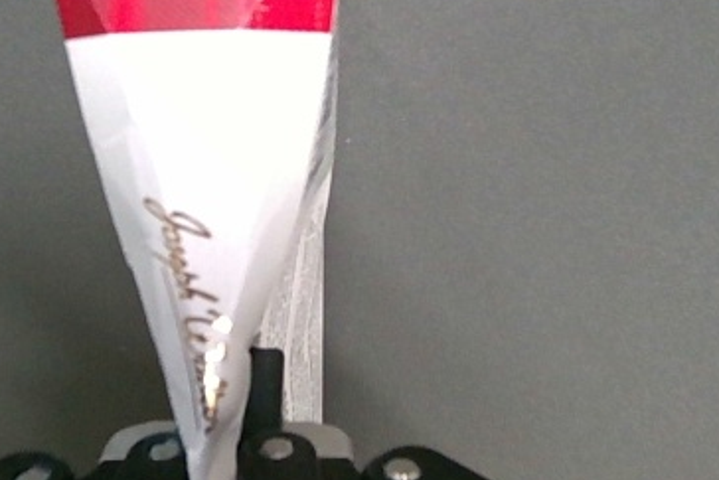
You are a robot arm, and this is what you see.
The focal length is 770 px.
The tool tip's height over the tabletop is 0.06 m.
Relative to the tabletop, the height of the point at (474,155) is 0.00 m.
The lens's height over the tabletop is 0.22 m.
